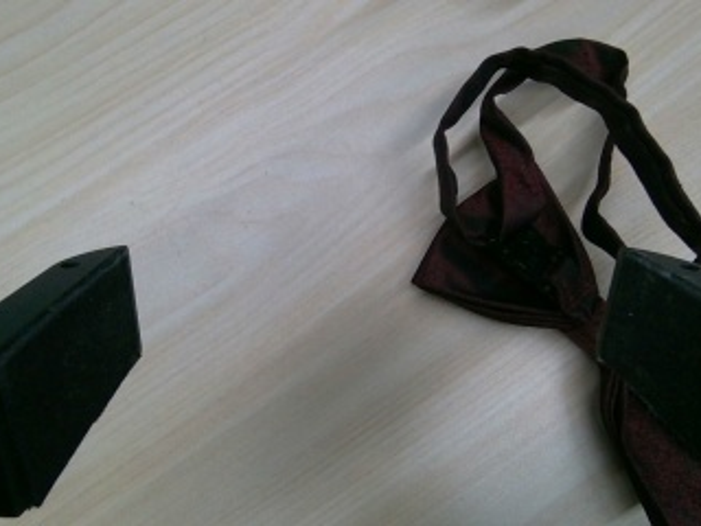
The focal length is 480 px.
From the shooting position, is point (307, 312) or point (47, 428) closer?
point (47, 428)

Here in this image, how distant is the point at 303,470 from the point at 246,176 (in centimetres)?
10.6

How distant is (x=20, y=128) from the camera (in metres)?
0.183

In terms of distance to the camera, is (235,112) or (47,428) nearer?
(47,428)

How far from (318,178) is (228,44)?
0.067 m

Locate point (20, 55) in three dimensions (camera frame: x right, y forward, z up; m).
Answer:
(-0.135, 0.189, 0.085)

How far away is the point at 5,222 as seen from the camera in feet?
0.576

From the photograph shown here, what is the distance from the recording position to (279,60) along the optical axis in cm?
18.6

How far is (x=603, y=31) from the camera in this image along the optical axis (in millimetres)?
186

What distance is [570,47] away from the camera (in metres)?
0.170

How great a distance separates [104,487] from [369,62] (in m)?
0.181

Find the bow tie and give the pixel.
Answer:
(529, 264)

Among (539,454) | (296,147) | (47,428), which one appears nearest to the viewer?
(47,428)

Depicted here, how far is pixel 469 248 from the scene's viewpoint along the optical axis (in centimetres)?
15.9

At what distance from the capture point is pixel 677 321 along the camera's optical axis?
0.254 ft

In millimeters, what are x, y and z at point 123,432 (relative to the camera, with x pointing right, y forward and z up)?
(-79, 161, -59)

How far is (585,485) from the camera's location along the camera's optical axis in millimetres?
156

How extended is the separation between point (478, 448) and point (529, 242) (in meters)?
0.070
